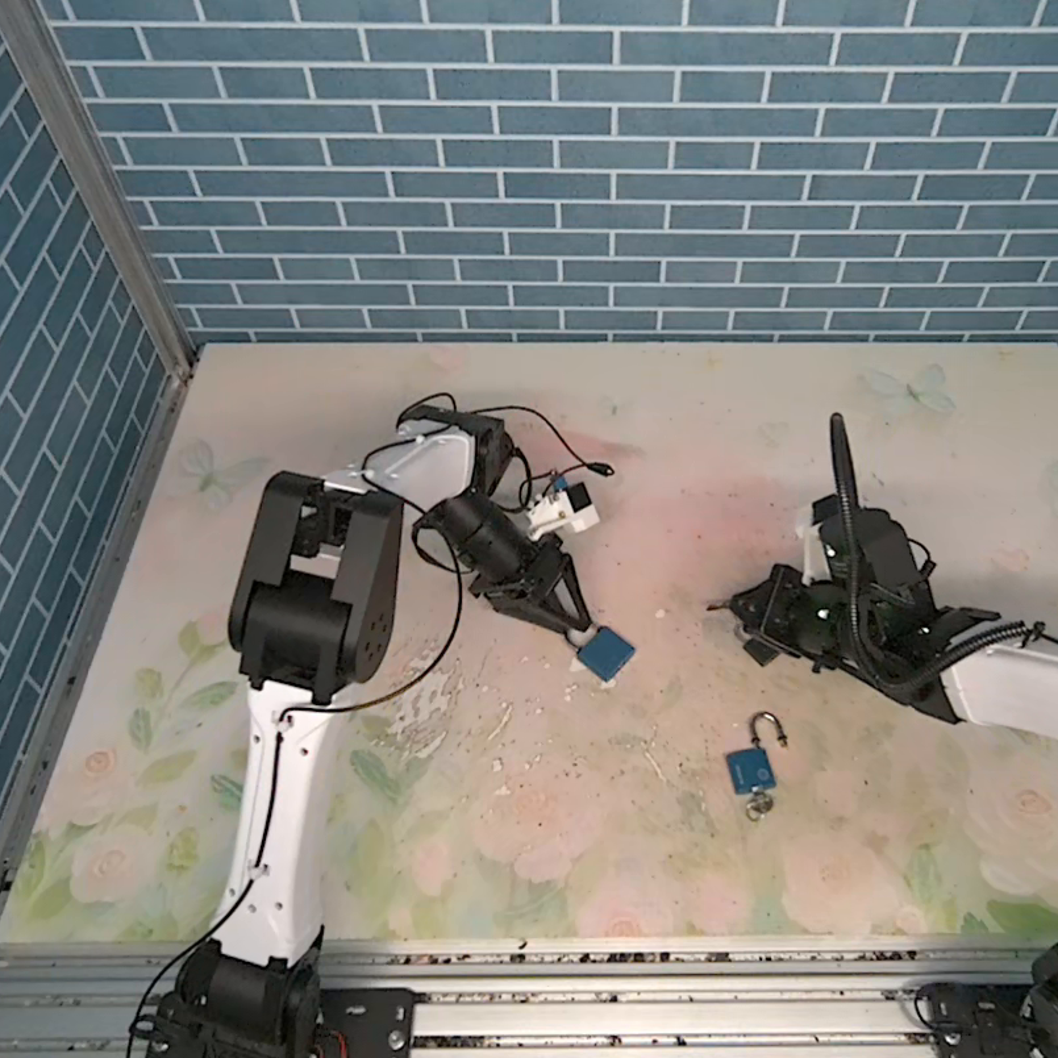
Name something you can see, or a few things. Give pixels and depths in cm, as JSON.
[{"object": "blue padlock near with key", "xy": [750, 770], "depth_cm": 88.3}]
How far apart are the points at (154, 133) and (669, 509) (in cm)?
68.5
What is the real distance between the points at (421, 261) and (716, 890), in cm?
75.8
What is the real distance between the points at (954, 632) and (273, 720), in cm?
47.3
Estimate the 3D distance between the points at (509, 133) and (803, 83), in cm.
30.9
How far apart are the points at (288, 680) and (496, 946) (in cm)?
33.8
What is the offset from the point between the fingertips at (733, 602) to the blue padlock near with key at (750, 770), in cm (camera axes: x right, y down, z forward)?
0.9, 14.5, -5.2
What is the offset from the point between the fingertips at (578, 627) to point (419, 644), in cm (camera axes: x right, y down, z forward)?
-16.1, 1.8, 0.6
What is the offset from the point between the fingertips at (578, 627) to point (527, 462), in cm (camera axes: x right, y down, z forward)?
-5.2, -16.5, 0.4
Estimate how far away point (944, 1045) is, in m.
0.748
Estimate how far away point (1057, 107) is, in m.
1.012
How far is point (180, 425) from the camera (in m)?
1.168
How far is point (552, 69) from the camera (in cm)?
97.2
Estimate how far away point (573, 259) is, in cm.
116.4
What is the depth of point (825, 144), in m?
1.038
